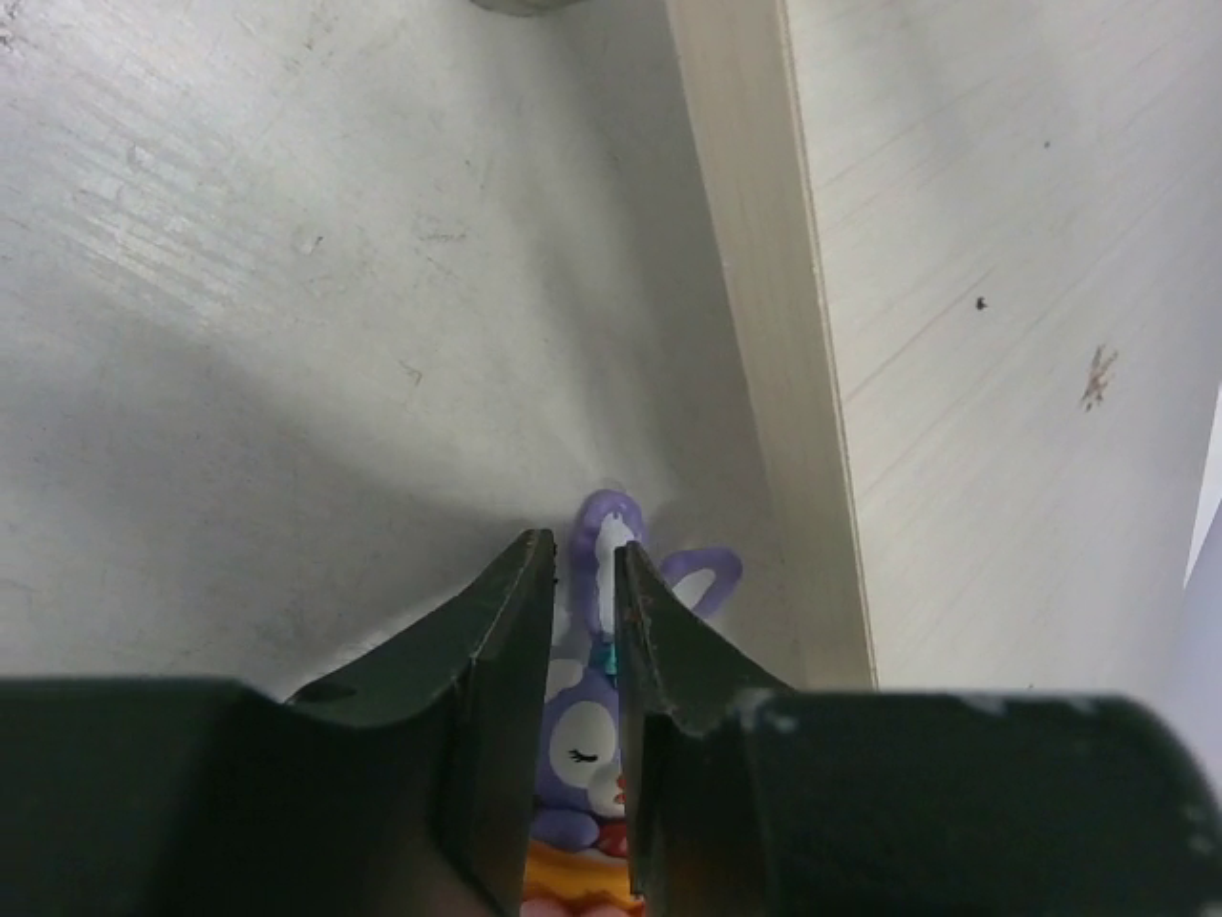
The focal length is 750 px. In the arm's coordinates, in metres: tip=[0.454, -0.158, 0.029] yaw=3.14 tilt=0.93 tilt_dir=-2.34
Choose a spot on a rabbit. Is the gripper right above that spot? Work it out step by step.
Rabbit: pixel (579, 782)
Spot straight below the gripper: (547, 538)
Error right in the picture ≈ -0.011 m (measured parallel to the ground, though from here the point appears right of the landing spot)
Error up in the picture ≈ -0.041 m
Picture right, in the arm's axes = (cos(yaw), sin(yaw)) = (cos(3.14), sin(3.14)) = (-1.000, 0.002)
Picture up, in the arm's axes = (-sin(yaw), cos(yaw)) = (-0.002, -1.000)
Move = error right × picture right + error up × picture up = -0.011 × (-1.000, 0.002) + (-0.041) × (-0.002, -1.000) = (0.011, 0.041) m
Goal = tip + move = (0.454, -0.158) + (0.011, 0.041) = (0.465, -0.117) m
Length of the move = √(0.011² + 0.041²) = 0.042 m
Lined up (within 0.02 m)? 0.042 ≥ 0.02, so no
